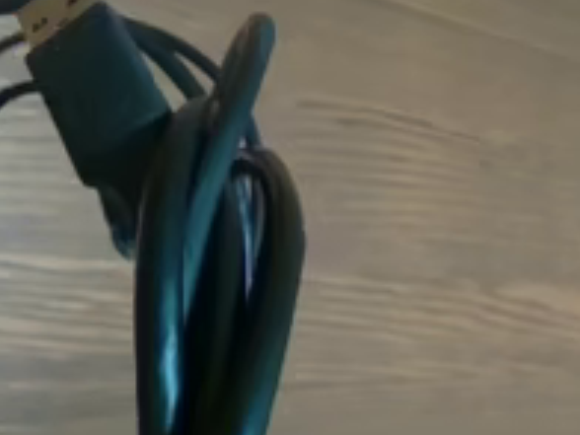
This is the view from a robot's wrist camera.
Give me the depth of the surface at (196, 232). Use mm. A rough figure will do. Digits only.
95
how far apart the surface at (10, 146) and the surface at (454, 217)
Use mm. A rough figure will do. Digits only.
374
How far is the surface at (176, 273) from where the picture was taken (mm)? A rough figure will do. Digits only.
92
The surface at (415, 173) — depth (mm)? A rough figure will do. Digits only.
735
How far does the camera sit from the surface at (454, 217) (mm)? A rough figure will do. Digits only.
760
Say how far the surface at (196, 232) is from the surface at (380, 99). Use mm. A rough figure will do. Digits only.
629
